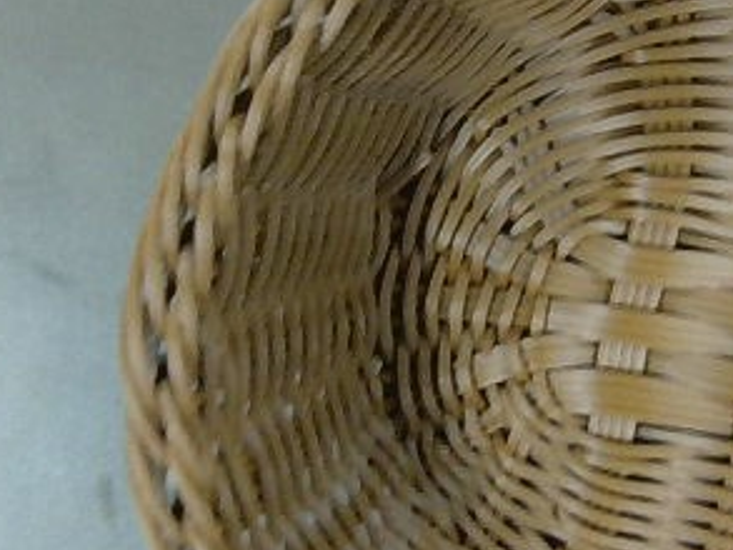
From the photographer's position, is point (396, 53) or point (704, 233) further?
point (704, 233)

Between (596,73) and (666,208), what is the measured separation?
3.4cm

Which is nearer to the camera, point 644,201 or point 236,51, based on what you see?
point 236,51

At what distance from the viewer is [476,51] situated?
0.248 metres

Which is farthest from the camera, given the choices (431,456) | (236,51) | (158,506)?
(431,456)

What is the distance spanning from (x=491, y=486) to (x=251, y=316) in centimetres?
7.7

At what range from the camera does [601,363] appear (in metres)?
0.264

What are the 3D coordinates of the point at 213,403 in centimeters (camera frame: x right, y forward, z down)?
(-2.9, 23.0, 2.5)

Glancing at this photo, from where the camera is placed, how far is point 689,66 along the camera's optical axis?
24.8 cm

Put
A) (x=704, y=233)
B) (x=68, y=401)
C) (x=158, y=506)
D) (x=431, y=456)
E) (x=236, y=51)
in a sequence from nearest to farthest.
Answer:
(x=236, y=51) < (x=158, y=506) < (x=704, y=233) < (x=431, y=456) < (x=68, y=401)

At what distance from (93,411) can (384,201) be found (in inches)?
3.74

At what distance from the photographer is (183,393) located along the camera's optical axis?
0.726ft

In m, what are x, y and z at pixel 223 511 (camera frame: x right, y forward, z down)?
(-0.027, 0.232, 0.045)

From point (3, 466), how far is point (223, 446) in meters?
0.101

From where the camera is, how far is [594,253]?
26.0 cm

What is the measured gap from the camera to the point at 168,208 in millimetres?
215

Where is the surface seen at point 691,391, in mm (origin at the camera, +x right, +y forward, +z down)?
(73, 260, 27)

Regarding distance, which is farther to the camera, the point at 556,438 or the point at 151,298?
the point at 556,438

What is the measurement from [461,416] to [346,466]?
29mm

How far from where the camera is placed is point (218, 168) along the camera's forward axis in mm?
210

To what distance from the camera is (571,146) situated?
257 millimetres

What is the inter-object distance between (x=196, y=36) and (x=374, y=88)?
0.066 m

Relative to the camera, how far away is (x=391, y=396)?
0.913ft
